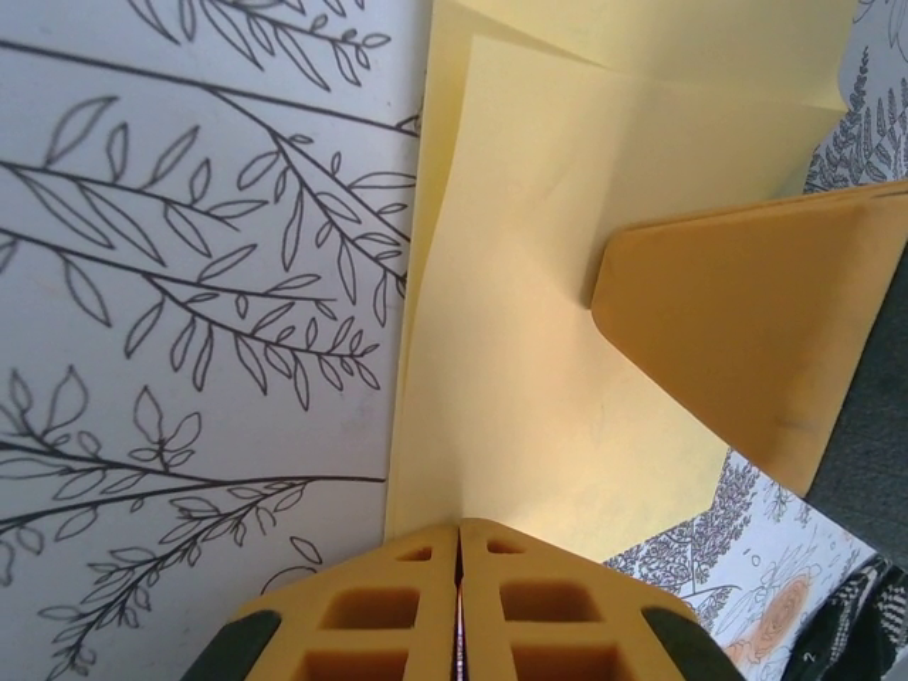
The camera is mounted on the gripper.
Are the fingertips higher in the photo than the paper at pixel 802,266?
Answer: No.
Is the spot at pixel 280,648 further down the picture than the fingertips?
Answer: Yes.
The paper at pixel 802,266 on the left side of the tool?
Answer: No.
